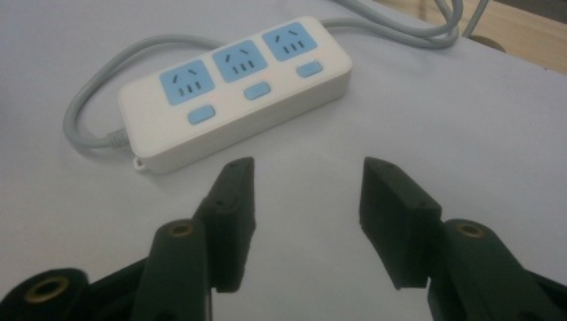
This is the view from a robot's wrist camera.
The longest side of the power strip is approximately 165mm.
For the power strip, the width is 73mm.
